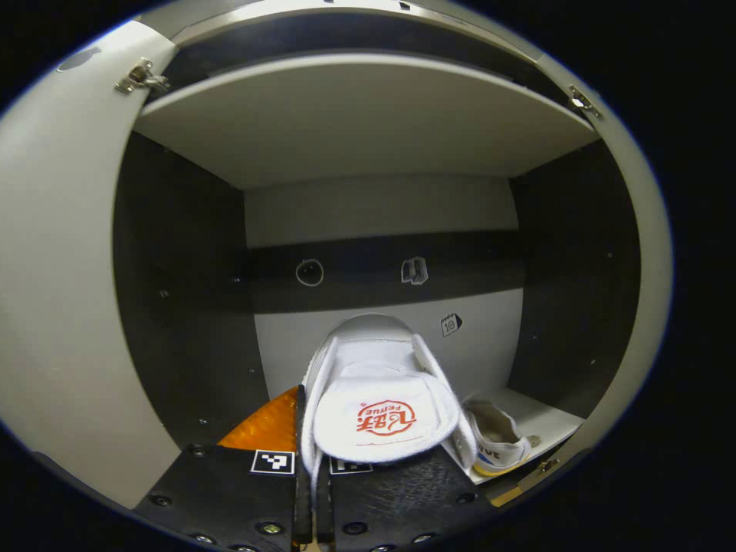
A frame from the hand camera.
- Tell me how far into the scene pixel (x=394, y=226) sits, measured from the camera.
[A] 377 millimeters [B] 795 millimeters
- [A] 377 millimeters
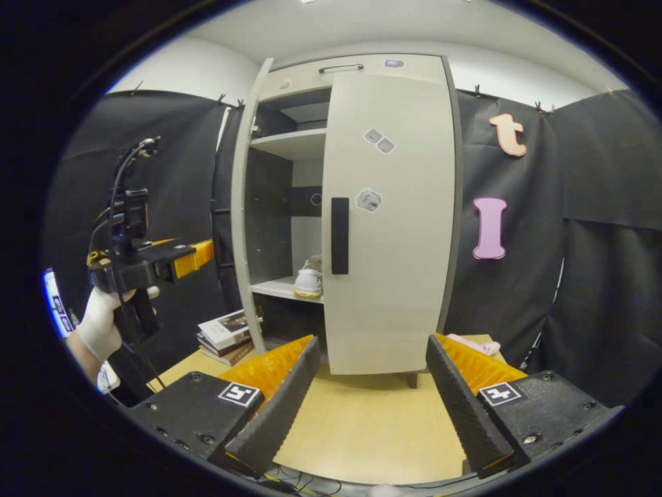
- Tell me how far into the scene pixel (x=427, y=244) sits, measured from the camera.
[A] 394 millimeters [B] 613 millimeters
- [A] 394 millimeters
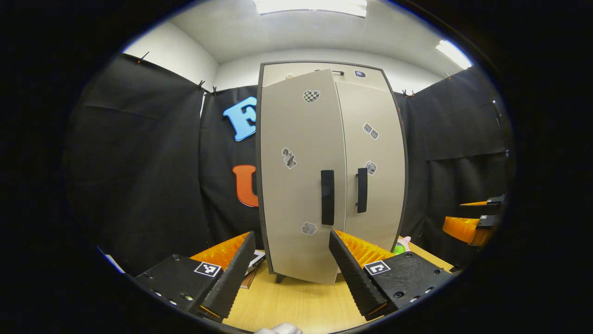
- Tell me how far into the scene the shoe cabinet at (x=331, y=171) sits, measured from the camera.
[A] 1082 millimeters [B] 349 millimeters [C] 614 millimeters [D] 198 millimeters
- [B] 349 millimeters
